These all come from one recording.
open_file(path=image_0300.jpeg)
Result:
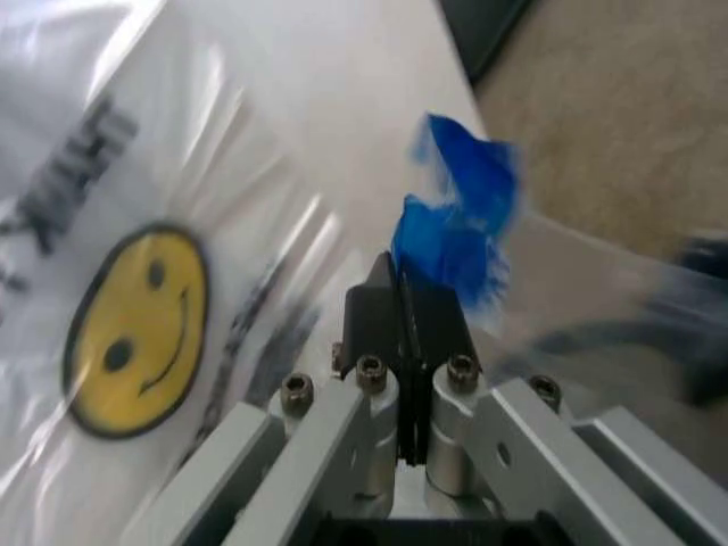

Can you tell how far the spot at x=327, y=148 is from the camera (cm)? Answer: 40.6
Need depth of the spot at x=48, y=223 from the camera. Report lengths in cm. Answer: 22.1
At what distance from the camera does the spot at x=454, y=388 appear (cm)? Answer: 9.2
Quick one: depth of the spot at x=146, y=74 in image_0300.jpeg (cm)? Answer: 25.1
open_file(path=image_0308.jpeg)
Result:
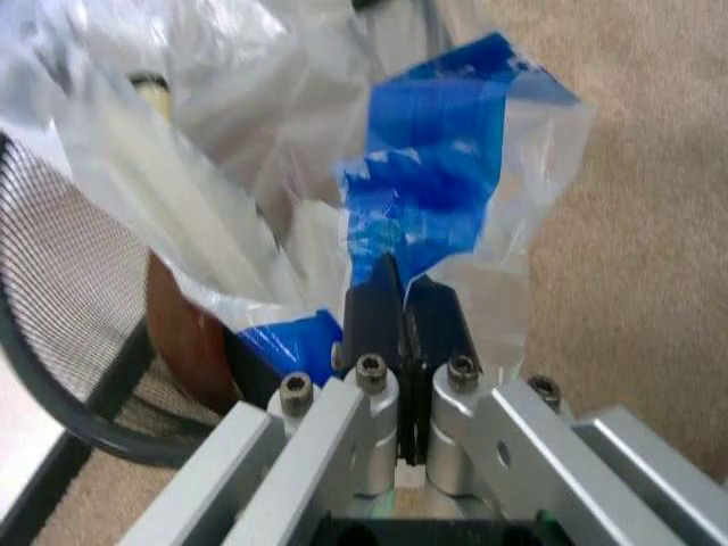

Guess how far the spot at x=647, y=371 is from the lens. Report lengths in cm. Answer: 39.1
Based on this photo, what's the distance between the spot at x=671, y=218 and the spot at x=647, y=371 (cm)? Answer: 15.6
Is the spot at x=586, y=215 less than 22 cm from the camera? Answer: no
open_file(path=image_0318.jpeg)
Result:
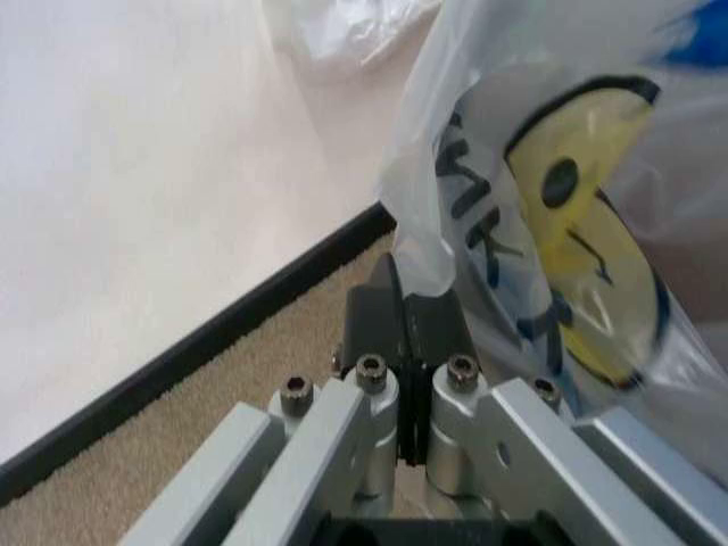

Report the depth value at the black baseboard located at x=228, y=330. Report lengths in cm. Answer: 48.8
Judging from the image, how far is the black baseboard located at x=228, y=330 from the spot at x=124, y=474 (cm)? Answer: 17.6
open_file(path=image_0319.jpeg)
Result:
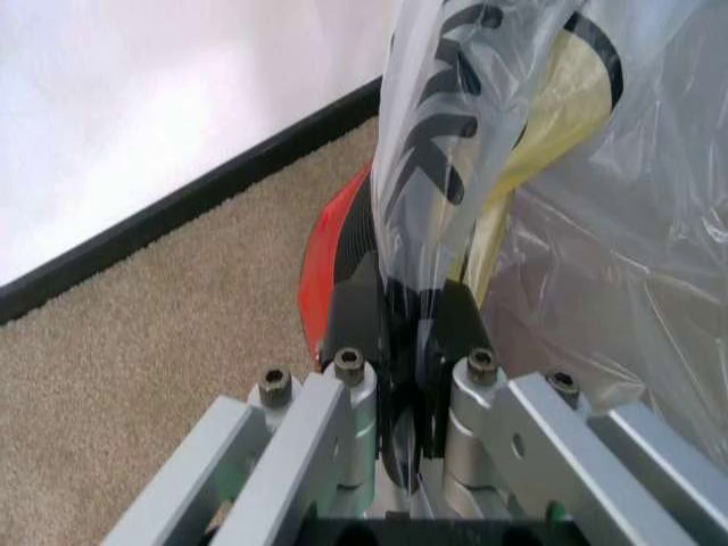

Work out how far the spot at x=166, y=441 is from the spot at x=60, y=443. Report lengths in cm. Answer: 13.4
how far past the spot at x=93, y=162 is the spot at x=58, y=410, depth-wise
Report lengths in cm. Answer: 6.2
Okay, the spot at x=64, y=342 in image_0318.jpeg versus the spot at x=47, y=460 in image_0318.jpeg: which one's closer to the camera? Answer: spot at x=64, y=342 in image_0318.jpeg
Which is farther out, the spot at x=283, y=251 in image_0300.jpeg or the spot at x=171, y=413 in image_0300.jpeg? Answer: spot at x=283, y=251 in image_0300.jpeg
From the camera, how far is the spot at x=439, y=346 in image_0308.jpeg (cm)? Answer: 10.4
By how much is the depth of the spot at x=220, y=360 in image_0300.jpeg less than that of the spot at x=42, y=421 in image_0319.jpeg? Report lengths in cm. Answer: 14.5
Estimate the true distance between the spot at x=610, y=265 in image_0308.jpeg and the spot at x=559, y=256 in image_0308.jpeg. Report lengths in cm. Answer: 5.6
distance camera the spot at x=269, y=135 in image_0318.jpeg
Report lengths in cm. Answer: 38.1
